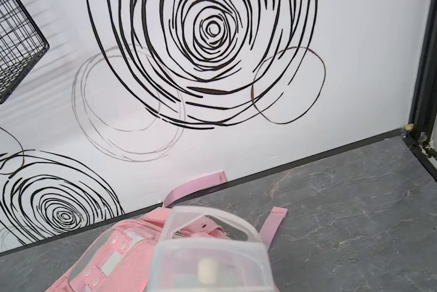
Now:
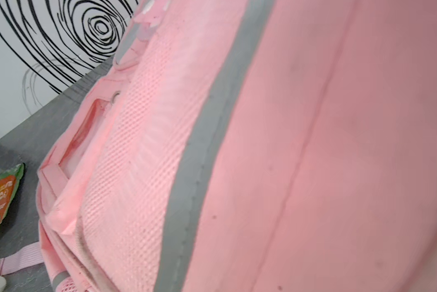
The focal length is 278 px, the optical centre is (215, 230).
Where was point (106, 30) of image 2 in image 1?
[68, 218]
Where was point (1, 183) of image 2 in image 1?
out of view
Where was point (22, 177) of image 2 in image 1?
out of view
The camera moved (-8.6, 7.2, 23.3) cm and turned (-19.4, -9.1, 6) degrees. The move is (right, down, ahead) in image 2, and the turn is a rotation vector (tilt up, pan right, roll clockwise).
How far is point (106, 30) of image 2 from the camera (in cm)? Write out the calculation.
Same point in image 1: (68, 218)
Lens distortion: small, but non-square pixels can throw off triangulation
Depth ≈ 44.4 cm
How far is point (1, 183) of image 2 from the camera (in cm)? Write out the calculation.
Same point in image 1: out of view, so can't triangulate
Depth ≈ 45.8 cm
